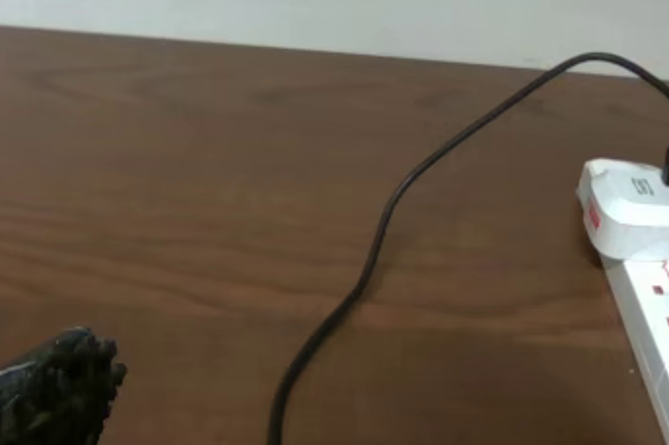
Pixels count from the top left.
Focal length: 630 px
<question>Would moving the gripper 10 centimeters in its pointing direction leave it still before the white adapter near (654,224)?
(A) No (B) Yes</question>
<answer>B</answer>
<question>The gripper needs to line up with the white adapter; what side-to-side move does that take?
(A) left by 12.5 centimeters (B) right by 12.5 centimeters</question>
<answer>B</answer>
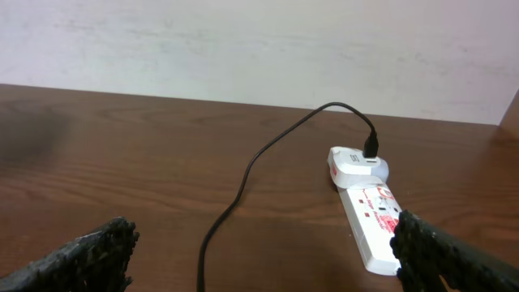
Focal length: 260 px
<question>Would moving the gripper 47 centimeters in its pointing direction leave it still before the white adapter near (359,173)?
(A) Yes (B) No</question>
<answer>B</answer>
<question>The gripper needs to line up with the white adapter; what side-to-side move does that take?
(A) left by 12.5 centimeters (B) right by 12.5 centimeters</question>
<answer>B</answer>
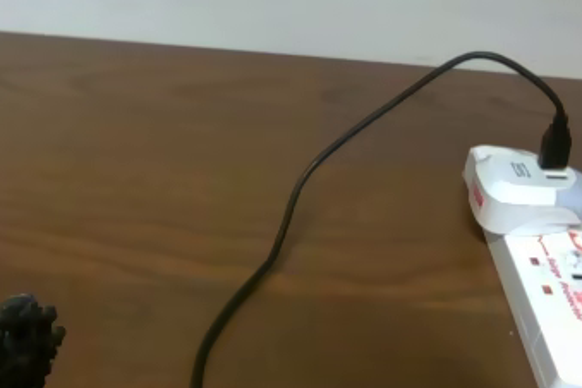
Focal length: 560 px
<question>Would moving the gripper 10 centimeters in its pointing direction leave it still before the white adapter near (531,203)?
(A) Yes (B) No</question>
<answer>A</answer>
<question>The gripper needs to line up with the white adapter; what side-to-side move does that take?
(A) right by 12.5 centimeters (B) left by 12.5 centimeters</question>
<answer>A</answer>
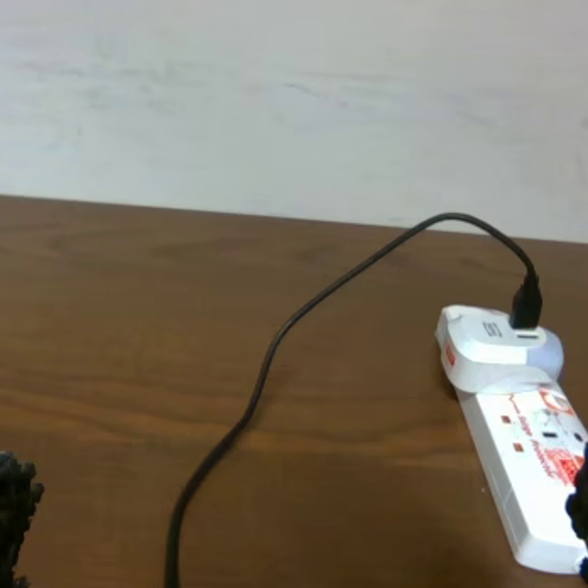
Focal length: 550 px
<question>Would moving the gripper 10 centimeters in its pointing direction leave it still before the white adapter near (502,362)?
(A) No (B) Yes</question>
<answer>B</answer>
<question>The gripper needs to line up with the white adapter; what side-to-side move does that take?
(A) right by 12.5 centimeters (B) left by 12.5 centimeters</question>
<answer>A</answer>
